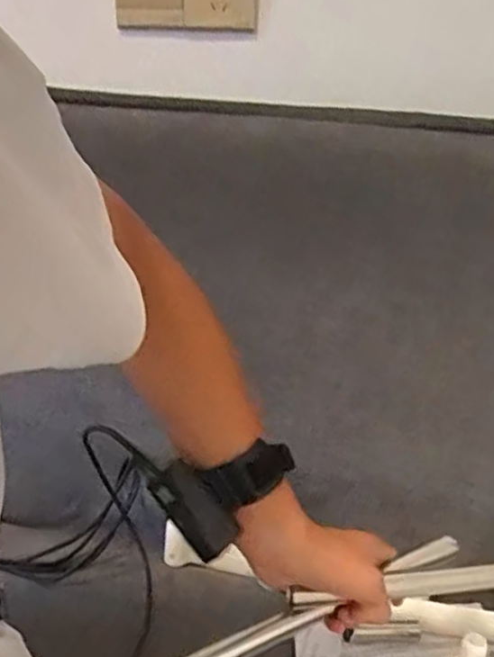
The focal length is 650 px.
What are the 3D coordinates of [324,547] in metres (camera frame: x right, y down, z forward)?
(0.057, 0.162, 0.471)

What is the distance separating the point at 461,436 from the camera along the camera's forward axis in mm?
653

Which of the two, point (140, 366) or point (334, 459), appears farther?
point (334, 459)

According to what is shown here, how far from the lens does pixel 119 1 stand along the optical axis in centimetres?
78.8

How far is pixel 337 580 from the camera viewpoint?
0.47 metres

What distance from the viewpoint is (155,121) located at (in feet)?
2.24

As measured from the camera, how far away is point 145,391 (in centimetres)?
45.9

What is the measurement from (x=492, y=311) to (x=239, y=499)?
1.121ft

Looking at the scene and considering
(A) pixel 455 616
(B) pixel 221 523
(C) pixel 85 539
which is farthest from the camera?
(C) pixel 85 539

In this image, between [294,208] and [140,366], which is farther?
[294,208]

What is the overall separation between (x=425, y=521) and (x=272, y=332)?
26.3 cm

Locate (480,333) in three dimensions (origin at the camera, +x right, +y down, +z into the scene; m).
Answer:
(0.232, 0.006, 0.651)

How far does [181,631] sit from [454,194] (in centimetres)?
49.5

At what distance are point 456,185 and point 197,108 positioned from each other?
0.27 m

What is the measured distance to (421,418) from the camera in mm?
661

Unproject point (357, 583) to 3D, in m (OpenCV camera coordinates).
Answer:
(0.082, 0.189, 0.471)

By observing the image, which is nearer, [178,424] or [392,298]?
[178,424]

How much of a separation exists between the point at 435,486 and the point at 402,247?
0.25m

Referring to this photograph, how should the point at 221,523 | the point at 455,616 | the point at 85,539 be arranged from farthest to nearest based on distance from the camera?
the point at 85,539 > the point at 455,616 > the point at 221,523

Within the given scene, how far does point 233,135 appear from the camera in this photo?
0.68 meters

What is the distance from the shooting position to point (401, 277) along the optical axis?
0.66 meters

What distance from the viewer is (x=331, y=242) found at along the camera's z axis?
0.67 meters

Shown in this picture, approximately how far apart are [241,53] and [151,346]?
0.52 meters
